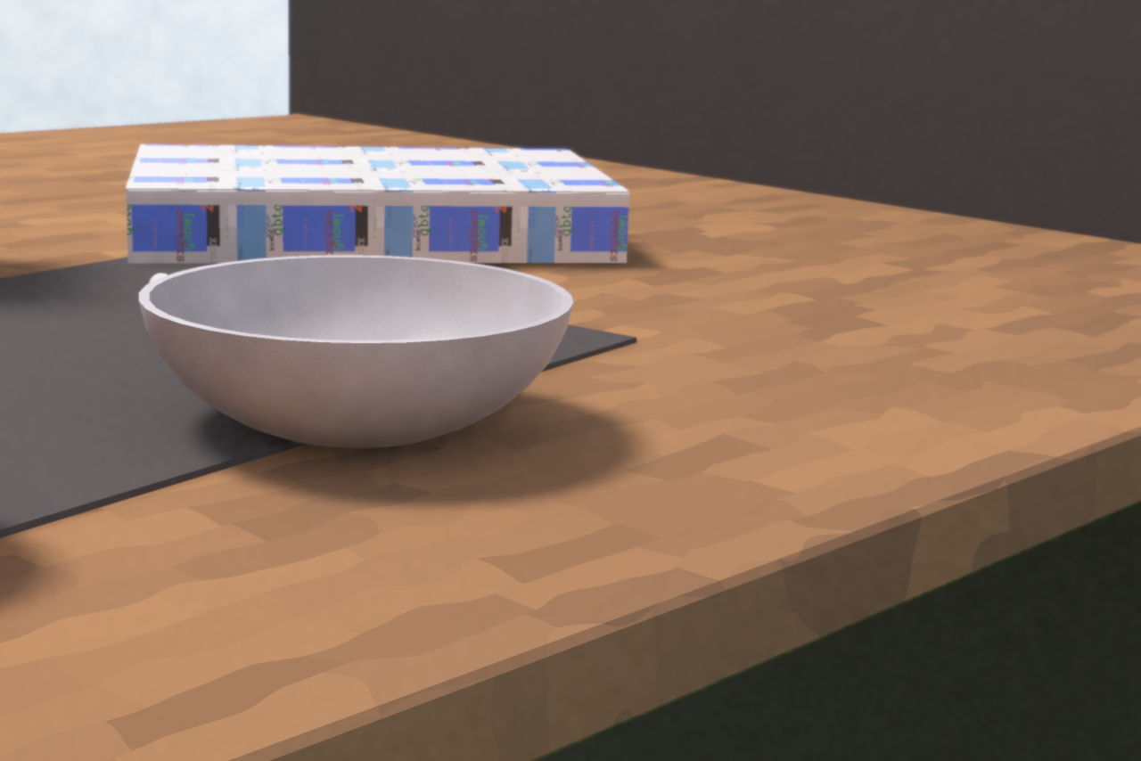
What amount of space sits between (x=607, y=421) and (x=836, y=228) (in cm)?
43.2

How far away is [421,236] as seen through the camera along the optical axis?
0.831 meters

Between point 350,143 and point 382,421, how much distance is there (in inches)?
31.38

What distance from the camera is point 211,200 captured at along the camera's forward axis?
0.810m

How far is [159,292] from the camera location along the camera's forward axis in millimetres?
562

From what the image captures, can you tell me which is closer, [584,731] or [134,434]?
[584,731]

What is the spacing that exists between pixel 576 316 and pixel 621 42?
0.505 m

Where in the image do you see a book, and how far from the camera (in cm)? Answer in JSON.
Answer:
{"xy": [372, 205], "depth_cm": 82.4}

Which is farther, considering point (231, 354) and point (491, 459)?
point (491, 459)

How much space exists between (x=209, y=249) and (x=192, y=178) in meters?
0.043

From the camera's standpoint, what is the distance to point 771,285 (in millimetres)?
822

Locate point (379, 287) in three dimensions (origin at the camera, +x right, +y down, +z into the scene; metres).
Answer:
(-0.066, -0.032, 0.620)

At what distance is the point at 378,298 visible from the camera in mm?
619

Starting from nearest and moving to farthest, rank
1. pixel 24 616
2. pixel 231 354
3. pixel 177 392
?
1. pixel 24 616
2. pixel 231 354
3. pixel 177 392

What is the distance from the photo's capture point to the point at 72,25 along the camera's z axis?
8.917ft

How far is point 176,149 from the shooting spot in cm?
93.8

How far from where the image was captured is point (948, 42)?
1.034 metres

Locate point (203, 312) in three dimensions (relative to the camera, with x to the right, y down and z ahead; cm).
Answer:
(-11.9, -2.2, 58.6)
